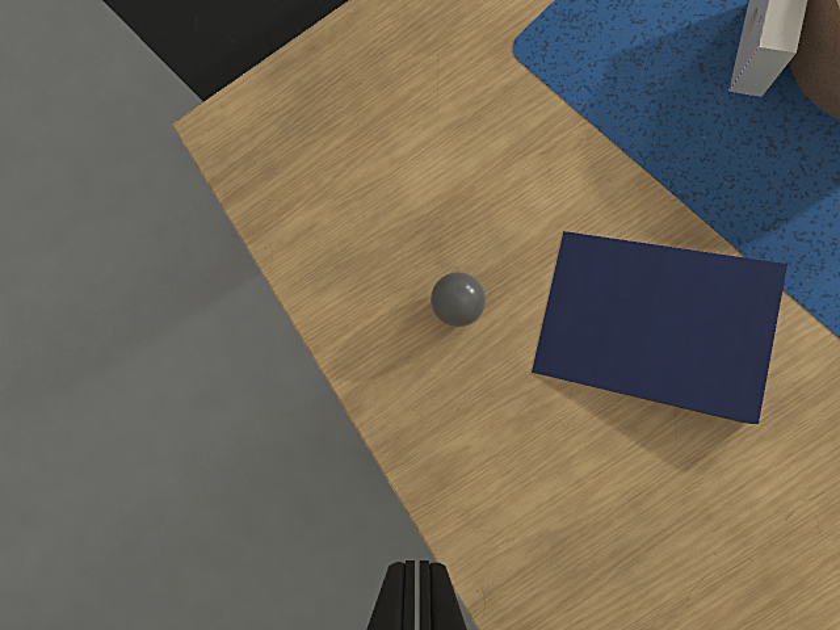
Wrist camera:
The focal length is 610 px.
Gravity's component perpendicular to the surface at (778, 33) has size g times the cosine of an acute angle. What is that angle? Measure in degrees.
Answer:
0°
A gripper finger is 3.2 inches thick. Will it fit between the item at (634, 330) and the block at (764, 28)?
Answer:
yes
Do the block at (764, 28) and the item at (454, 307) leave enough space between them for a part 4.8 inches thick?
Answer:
yes
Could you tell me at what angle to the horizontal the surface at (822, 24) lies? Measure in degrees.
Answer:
87°
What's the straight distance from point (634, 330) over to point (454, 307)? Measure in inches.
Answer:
5.0 inches
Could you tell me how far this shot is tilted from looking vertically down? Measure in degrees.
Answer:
12°
